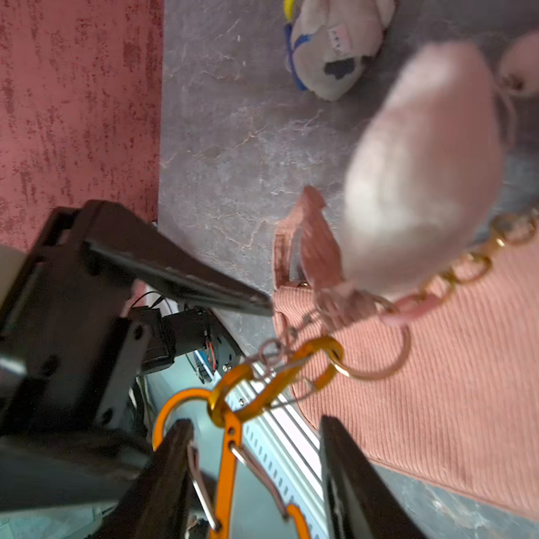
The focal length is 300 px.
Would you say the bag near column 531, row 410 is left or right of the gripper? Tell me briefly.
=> The bag? right.
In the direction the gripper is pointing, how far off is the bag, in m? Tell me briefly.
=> About 0.049 m.
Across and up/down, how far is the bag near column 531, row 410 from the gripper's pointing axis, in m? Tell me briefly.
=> It's 0.147 m to the right and 0.048 m down.
